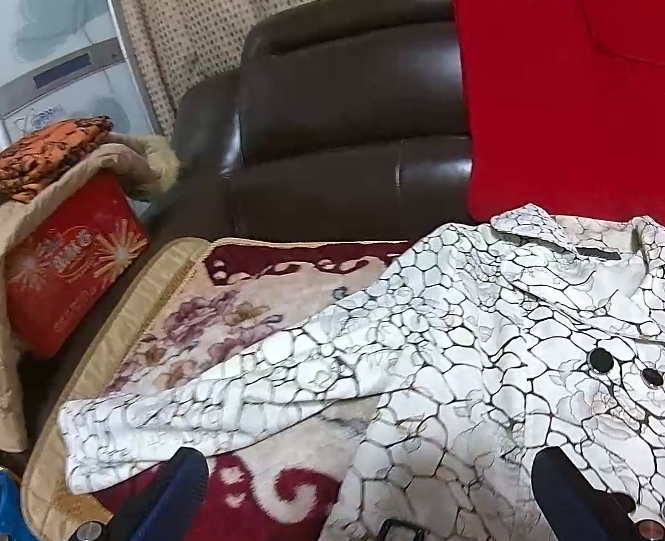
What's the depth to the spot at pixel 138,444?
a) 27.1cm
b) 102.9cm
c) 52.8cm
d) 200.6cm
a) 27.1cm
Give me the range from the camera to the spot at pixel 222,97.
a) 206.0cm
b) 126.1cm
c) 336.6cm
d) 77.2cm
d) 77.2cm
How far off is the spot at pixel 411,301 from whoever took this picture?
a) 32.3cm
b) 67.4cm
a) 32.3cm
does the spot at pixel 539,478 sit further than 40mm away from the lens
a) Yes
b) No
a) Yes
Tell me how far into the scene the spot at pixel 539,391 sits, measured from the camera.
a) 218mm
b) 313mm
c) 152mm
a) 218mm
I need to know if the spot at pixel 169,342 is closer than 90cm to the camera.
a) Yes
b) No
a) Yes
